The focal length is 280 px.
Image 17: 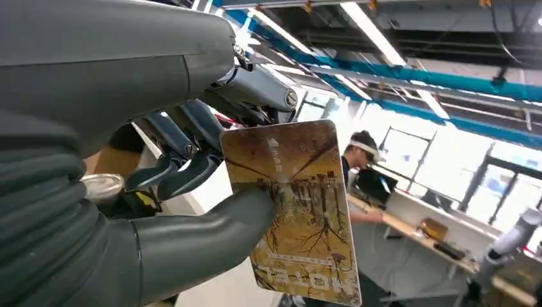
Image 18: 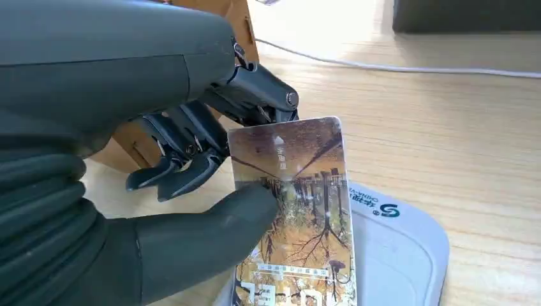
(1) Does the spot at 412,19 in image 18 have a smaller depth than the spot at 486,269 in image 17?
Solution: yep
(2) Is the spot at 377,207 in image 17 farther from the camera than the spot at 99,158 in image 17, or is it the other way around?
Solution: the spot at 377,207 in image 17
